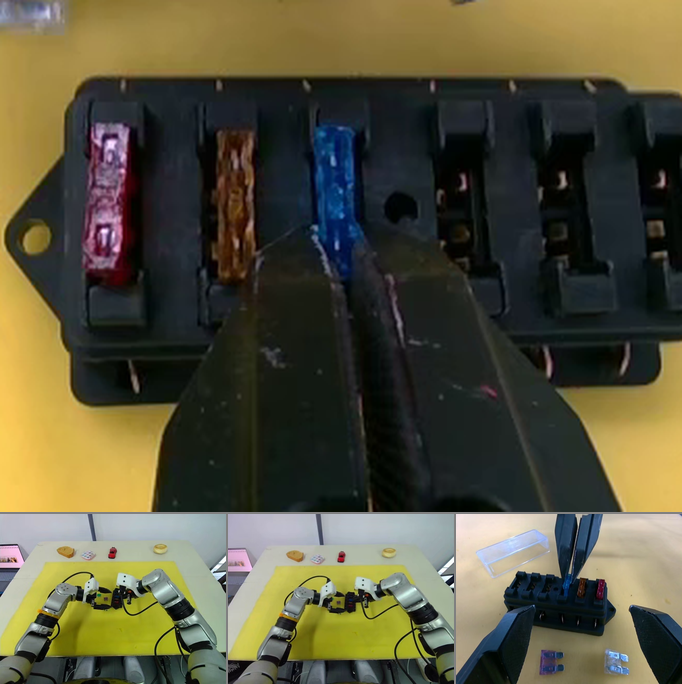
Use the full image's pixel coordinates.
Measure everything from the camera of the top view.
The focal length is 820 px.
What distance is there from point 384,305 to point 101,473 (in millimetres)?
74

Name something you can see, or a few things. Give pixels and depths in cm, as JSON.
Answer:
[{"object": "fuse box", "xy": [404, 170], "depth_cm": 12.2}]

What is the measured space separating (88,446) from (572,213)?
83mm

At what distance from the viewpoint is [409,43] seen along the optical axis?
148mm

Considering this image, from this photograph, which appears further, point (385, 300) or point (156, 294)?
point (156, 294)

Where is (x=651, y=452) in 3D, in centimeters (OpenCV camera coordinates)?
(5.1, 3.2, 14.7)

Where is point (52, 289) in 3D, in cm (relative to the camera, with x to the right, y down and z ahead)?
(-4.5, 0.5, 12.6)

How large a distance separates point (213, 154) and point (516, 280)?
47 millimetres

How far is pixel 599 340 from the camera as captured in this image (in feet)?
0.41

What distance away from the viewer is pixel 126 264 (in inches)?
4.36

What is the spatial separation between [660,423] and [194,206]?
87 mm

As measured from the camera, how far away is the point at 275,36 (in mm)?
145

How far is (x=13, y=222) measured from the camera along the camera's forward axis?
12.7 centimetres

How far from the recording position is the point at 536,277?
123 mm

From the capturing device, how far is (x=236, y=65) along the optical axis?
0.468 ft

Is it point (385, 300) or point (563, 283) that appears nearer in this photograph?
point (385, 300)

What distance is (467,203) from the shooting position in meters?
0.13
